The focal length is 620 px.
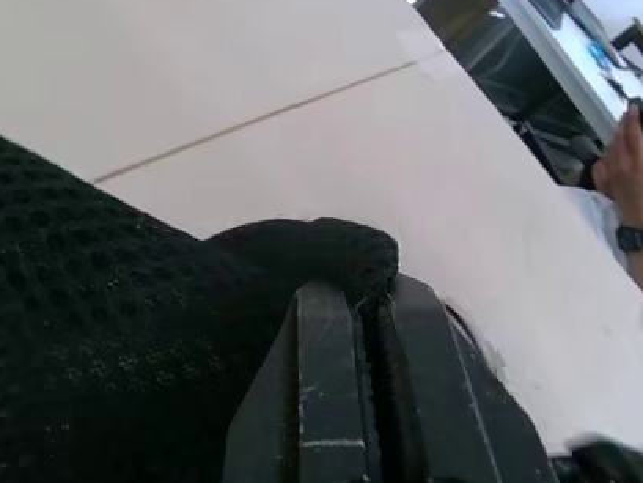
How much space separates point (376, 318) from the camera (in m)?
0.082

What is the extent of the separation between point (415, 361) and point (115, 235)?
0.189ft

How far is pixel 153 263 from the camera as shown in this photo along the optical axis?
4.03 inches

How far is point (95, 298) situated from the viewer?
0.095 m

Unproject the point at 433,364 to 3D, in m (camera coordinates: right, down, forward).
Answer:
(0.012, 0.014, 0.070)

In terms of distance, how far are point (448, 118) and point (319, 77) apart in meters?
0.159

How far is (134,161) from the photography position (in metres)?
0.264

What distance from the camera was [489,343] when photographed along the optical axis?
1.249 ft

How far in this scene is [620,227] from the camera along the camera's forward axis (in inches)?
32.60

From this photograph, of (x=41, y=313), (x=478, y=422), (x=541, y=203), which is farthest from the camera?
(x=541, y=203)

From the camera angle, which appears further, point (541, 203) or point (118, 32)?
point (541, 203)

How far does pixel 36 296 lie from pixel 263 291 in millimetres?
36

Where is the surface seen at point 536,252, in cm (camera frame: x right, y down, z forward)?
(17.2, 0.9, 50.1)

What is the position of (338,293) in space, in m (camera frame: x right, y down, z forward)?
(0.002, 0.007, 0.085)

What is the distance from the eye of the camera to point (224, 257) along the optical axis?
4.37 inches

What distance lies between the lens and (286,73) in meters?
0.388

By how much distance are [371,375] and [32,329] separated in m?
0.051

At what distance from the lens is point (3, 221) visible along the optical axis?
0.316 feet

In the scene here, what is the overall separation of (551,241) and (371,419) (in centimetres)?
50.7

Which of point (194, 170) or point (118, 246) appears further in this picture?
point (194, 170)

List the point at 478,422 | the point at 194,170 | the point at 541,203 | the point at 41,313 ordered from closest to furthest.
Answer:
the point at 478,422, the point at 41,313, the point at 194,170, the point at 541,203

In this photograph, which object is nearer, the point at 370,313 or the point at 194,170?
the point at 370,313

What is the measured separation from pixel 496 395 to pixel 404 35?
54.0 centimetres
